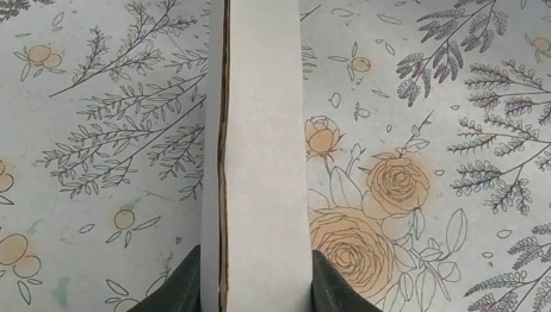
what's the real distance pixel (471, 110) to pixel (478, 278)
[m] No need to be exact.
About 0.08 m.
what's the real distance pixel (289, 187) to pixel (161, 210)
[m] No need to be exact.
About 0.09 m.
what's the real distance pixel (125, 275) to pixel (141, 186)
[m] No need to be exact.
About 0.04 m.
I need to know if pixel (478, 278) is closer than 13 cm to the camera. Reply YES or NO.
NO.
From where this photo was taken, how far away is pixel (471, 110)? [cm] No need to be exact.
About 24 cm.
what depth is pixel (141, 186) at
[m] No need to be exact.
About 0.21 m.
